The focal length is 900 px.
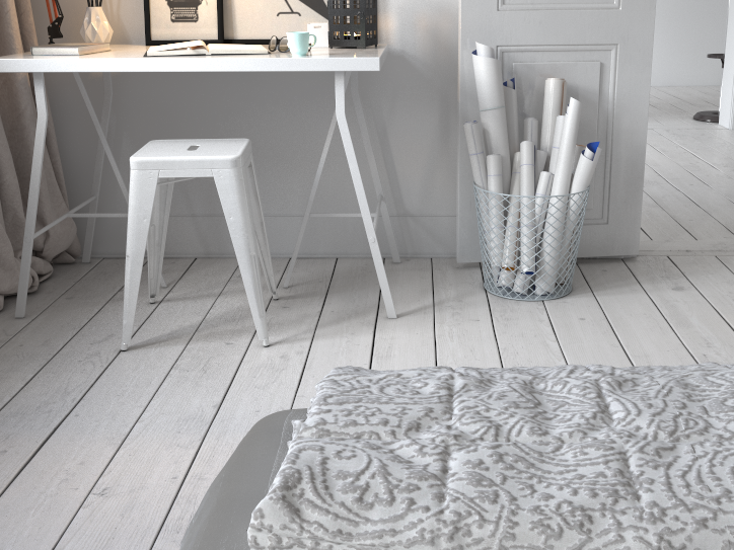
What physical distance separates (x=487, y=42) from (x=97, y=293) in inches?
60.0

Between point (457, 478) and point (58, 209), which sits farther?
point (58, 209)

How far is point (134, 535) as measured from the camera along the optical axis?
168 centimetres

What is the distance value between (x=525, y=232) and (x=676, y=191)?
70.5 inches

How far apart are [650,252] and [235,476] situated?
2.74 metres

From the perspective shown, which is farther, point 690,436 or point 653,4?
point 653,4

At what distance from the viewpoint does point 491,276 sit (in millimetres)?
3089

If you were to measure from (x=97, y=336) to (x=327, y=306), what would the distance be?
686 millimetres

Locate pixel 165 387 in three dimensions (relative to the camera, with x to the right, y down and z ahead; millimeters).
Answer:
(-503, 281, 2286)

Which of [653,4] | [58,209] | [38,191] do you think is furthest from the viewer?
[58,209]

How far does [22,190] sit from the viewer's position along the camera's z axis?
9.98 feet

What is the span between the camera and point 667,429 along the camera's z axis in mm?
753

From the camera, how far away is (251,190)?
2759mm

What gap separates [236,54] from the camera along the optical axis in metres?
2.58

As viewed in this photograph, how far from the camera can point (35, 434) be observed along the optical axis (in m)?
2.06

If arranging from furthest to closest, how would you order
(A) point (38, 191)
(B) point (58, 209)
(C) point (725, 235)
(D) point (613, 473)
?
(C) point (725, 235) → (B) point (58, 209) → (A) point (38, 191) → (D) point (613, 473)

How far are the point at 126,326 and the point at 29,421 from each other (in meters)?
0.44

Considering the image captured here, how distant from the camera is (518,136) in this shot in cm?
296

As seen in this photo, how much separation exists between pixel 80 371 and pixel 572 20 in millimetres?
1878

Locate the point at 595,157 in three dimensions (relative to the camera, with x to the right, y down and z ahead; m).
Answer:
(0.71, -0.37, 2.76)

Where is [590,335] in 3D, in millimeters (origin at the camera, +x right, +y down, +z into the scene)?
(640, 174, 2556)

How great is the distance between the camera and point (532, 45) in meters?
2.94

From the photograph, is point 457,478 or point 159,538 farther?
point 159,538
